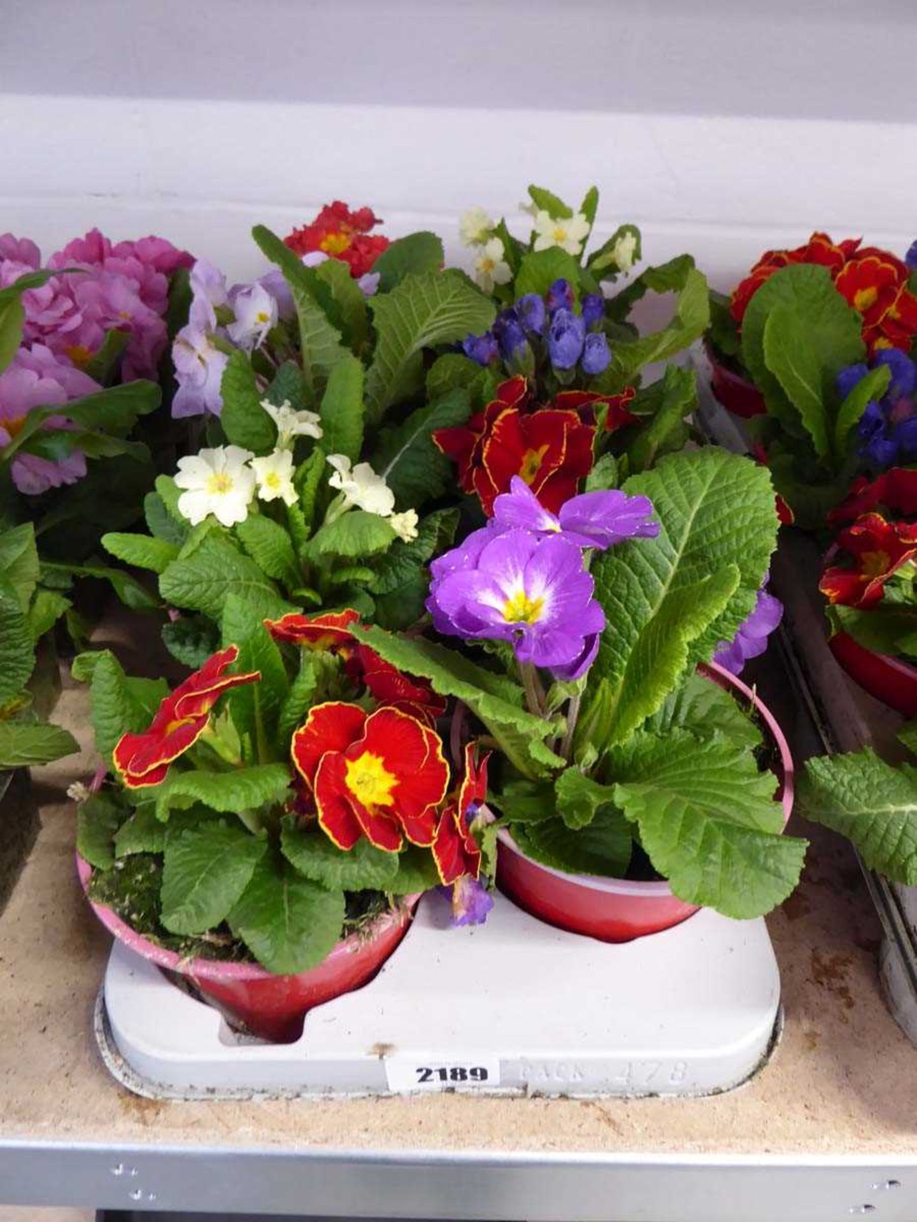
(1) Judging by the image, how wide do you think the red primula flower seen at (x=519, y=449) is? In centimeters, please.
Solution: The red primula flower seen at (x=519, y=449): about 5.1 cm.
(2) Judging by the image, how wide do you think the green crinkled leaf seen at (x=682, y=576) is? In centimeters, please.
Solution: The green crinkled leaf seen at (x=682, y=576): about 4.8 cm.
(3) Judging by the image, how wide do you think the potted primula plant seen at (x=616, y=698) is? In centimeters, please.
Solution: The potted primula plant seen at (x=616, y=698): about 13.5 cm.
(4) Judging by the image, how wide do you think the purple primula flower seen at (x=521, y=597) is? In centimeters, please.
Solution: The purple primula flower seen at (x=521, y=597): about 4.8 cm.
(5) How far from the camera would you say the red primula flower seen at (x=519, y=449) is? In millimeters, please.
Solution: Close to 523 mm.
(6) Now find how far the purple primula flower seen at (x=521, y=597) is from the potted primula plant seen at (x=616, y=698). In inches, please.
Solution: Around 2.5 in, point to point.
